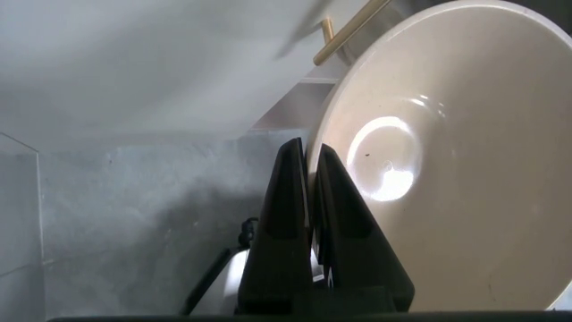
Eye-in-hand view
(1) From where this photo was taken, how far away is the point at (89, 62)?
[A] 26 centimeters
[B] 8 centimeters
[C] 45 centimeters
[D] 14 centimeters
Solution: A
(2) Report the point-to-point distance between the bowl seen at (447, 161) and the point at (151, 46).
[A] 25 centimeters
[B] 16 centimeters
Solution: A
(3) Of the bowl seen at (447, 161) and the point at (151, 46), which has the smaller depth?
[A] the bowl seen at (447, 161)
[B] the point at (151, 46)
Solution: A
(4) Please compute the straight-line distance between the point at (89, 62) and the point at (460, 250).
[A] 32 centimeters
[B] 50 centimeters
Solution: A
